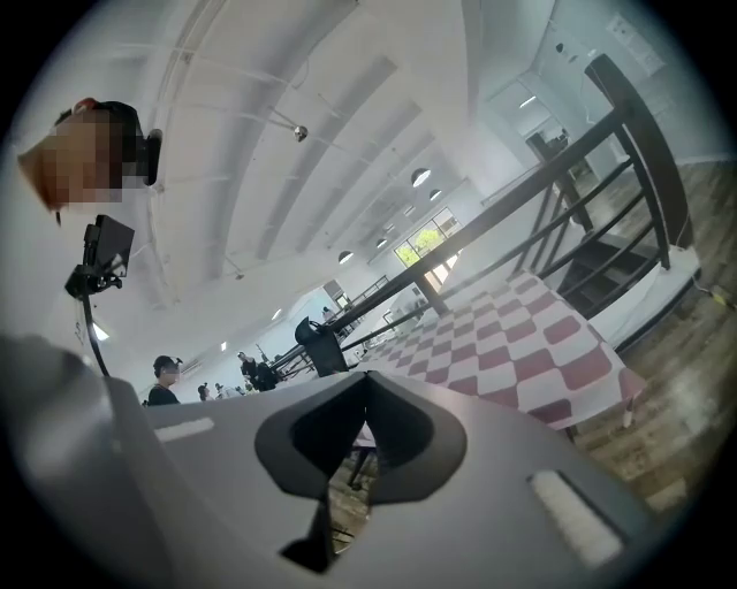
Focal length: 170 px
closer one? the surface at column 283, row 155 / the surface at column 263, row 213
the surface at column 283, row 155
Where along the depth axis is the surface at column 242, row 229, counting from the camera?
3.44 m
Estimate the distance that separates the surface at column 242, row 229 and the surface at column 283, row 155.
1.92 m
Which one is more distant from the lens: the surface at column 327, row 196 or the surface at column 453, row 374?
the surface at column 327, row 196
Let me know the depth of the surface at column 513, row 269.
1.78 m
How much distance separates the camera from the surface at column 363, row 144?
3.47 m
